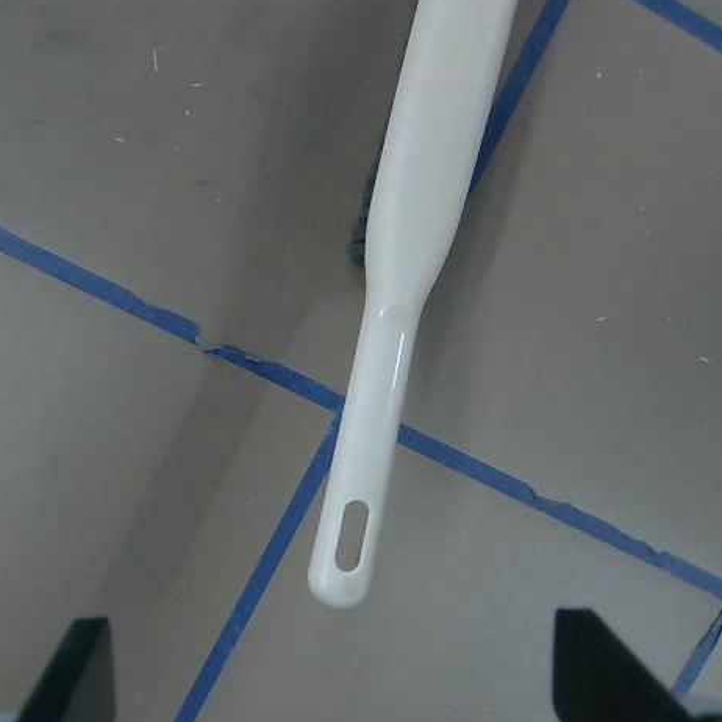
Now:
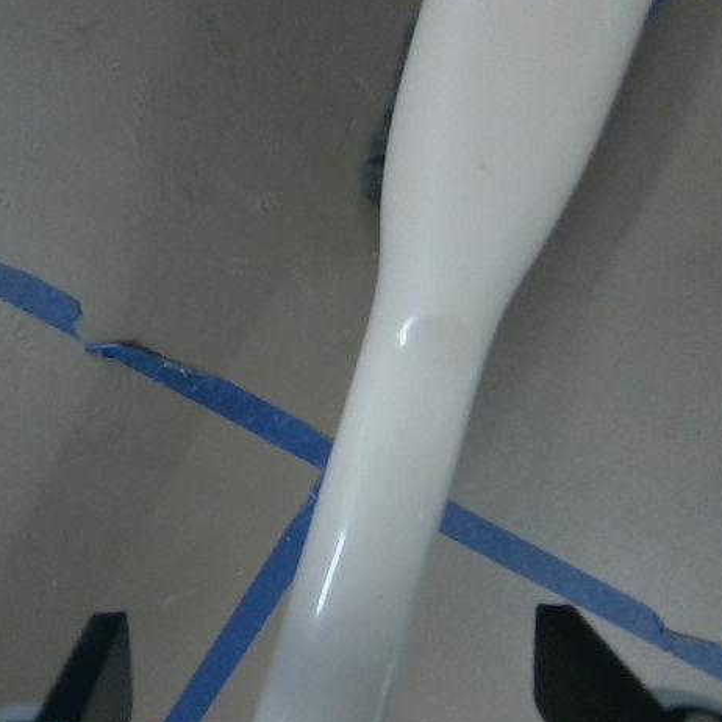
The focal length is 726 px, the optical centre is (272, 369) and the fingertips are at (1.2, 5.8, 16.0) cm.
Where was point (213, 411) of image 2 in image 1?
[274, 383]
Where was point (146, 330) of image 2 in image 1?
[236, 338]
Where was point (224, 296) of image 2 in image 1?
[278, 317]
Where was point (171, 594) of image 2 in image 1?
[251, 496]
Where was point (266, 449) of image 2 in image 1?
[304, 403]
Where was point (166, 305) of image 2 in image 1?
[247, 324]
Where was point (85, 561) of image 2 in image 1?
[201, 478]
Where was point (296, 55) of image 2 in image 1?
[311, 190]
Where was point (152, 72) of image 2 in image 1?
[238, 203]
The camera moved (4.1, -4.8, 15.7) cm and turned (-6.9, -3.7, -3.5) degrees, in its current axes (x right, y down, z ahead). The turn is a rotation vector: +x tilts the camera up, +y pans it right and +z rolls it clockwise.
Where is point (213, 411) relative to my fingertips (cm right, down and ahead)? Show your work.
In image 1: (274, 383)
Lens distortion: small
With the camera's turn undone = (274, 383) rotated by (6.9, 3.7, 3.5) degrees = (323, 297)
Disparity in y = 297 - 411 = -114 px
Pixels from centre = 297 - 369 = -72 px
Depth = (focal length · move down - pixels from centre · move ahead) / disparity = (726 · (-4.8) - (-72) · 15.7) / (-114) = (-3484.8 - (-1130.4)) / (-114) = -2354.4 / (-114) = 20.7 cm
Right of the camera = (x - centre x) · depth / focal length = (213 - 272) · 20.7 / 726 = -1.7 cm
Down from the camera = (y - centre y) · depth / focal length = (411 - 369) · 20.7 / 726 = 1.2 cm
From the fingertips = (right, down, depth) - fingertips = (-1.7, 1.2, 20.7) - (1.2, 5.8, 16.0) = (-2.9, -4.6, 4.7) cm
Between the fingers? no
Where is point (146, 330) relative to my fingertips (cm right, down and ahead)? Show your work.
In image 1: (236, 338)
Lens distortion: small
With the camera's turn undone = (236, 338) rotated by (6.9, 3.7, 3.5) degrees = (287, 249)
Disparity in x = 287 - 146 = 141 px
Pixels from centre = 287 - 272 = 15 px
Depth = (focal length · move right - pixels from centre · move ahead) / disparity = (726 · 4.1 - 15 · 15.7) / 141 = (2976.6 - 235.5) / 141 = 2741.1 / 141 = 19.4 cm
Right of the camera = (x - centre x) · depth / focal length = (146 - 272) · 19.4 / 726 = -3.4 cm
Down from the camera = (y - centre y) · depth / focal length = (330 - 369) · 19.4 / 726 = -1.0 cm
From the fingertips = (right, down, depth) - fingertips = (-3.4, -1.0, 19.4) - (1.2, 5.8, 16.0) = (-4.6, -6.8, 3.4) cm
Between the fingers? no
